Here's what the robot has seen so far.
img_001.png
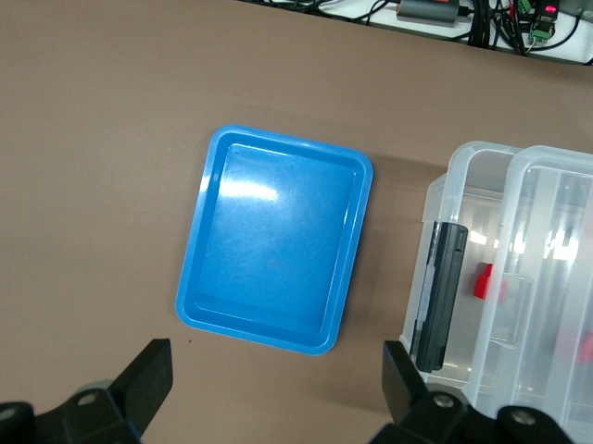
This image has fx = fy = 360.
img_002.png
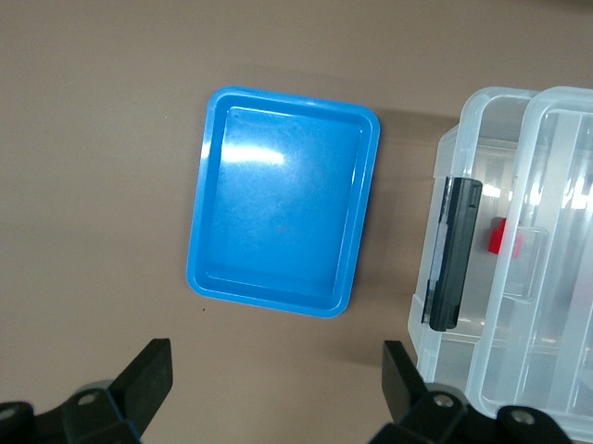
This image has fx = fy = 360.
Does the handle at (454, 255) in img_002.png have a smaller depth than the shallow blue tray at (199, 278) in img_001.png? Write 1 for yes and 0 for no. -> 1
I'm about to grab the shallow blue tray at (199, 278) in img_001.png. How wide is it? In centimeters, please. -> Approx. 26.5 cm
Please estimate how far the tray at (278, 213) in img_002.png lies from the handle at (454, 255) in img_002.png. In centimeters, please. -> Approx. 28.0 cm
